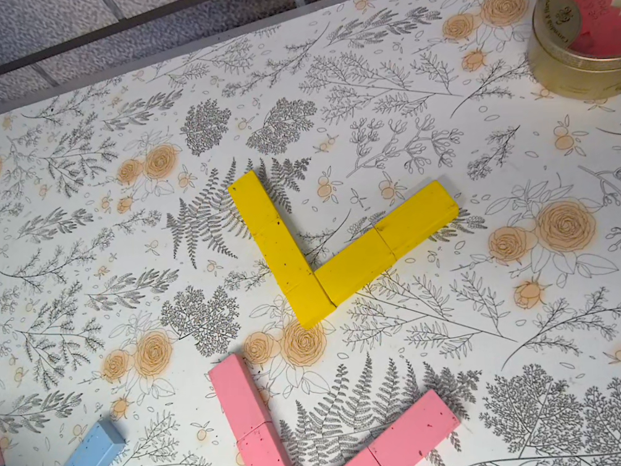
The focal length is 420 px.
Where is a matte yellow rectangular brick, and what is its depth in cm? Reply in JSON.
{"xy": [427, 211], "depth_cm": 33.4}
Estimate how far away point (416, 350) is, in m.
0.322
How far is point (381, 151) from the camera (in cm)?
37.6
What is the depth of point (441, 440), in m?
0.290
